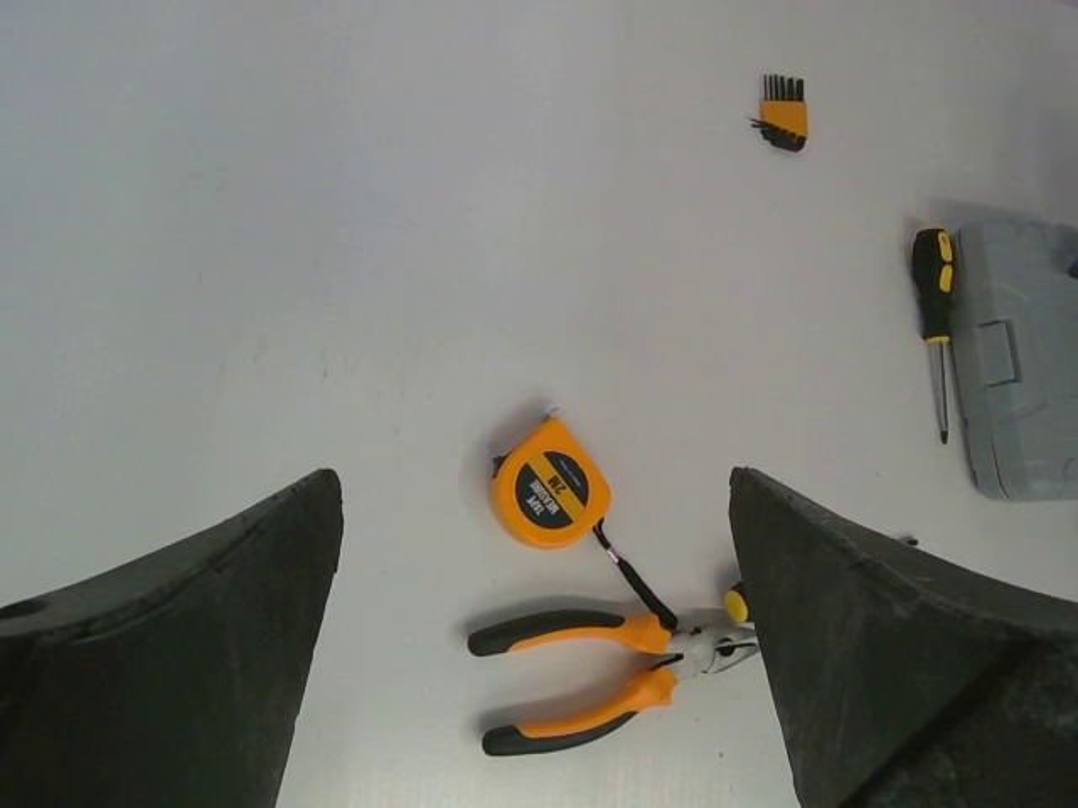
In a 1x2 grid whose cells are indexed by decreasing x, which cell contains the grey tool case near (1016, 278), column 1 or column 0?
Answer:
column 0
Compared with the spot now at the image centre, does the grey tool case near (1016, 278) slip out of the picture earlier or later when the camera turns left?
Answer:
earlier
